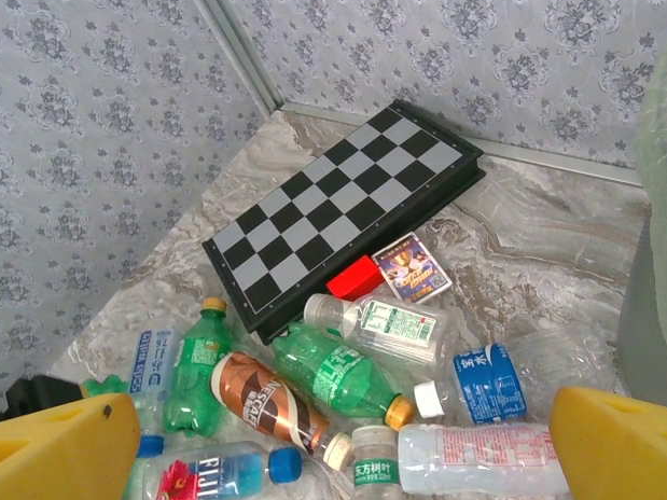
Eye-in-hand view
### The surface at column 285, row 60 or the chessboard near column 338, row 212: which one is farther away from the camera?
the surface at column 285, row 60

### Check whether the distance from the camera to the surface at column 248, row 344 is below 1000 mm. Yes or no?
yes

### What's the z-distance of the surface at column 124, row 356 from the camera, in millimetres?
593 mm

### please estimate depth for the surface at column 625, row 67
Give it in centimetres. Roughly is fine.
41 cm

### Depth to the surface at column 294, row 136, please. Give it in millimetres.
734 mm

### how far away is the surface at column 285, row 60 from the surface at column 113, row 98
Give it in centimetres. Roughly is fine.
28 cm

